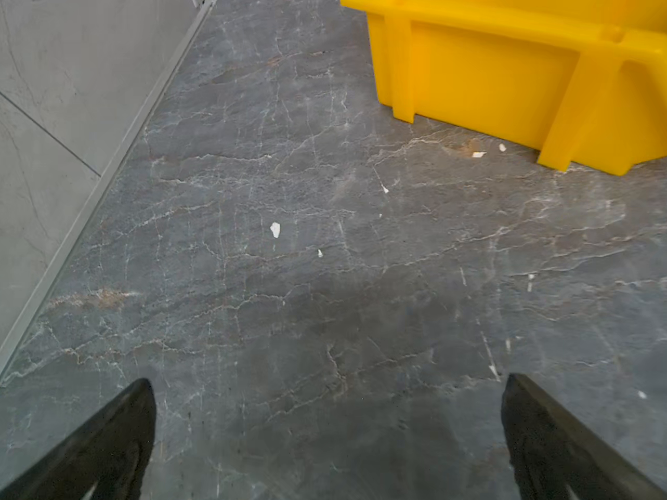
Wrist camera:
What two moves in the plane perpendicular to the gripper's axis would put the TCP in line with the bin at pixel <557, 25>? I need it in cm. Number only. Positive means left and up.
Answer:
(-9.7, 8.6)
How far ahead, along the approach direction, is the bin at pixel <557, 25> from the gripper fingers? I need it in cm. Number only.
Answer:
9.9
